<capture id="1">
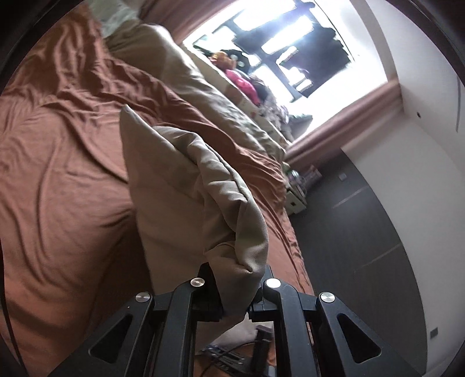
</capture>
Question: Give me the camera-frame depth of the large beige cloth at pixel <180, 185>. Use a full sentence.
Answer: The camera depth at the large beige cloth at pixel <180, 185> is 0.12 m.

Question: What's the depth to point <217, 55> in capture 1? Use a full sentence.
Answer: From the lens, point <217, 55> in capture 1 is about 1.32 m away.

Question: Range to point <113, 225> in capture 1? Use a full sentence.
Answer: The estimated depth of point <113, 225> in capture 1 from the camera is 0.29 m.

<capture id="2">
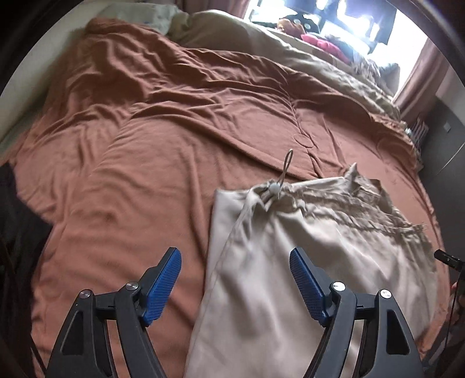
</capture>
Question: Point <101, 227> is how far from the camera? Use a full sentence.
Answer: Relative to the camera, point <101, 227> sits at a depth of 0.18 m.

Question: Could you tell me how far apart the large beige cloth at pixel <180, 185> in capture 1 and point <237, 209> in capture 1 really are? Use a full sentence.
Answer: The large beige cloth at pixel <180, 185> in capture 1 and point <237, 209> in capture 1 are 0.05 m apart.

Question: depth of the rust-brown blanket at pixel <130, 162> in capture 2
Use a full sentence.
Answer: In camera coordinates, the rust-brown blanket at pixel <130, 162> in capture 2 has a depth of 0.24 m.

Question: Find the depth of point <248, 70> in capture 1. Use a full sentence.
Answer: Point <248, 70> in capture 1 has a depth from the camera of 1.64 m.

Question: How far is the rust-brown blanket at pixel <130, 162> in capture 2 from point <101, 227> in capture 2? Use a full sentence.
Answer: The 3D distance between the rust-brown blanket at pixel <130, 162> in capture 2 and point <101, 227> in capture 2 comes to 0.11 m.

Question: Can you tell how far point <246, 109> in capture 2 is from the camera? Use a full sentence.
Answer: Looking through the camera, point <246, 109> in capture 2 is about 0.39 m away.

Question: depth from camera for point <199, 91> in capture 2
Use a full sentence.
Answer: Seen from the camera, point <199, 91> in capture 2 lies at a depth of 0.39 m.

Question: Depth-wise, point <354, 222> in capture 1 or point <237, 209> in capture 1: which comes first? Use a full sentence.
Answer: Of point <237, 209> in capture 1 and point <354, 222> in capture 1, the one nearer the lens is point <237, 209> in capture 1.

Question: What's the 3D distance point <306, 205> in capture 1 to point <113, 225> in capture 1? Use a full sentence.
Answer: From point <306, 205> in capture 1 to point <113, 225> in capture 1 it is 1.86 m.

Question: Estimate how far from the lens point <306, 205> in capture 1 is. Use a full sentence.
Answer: The image puts point <306, 205> in capture 1 at a depth of 1.83 m.

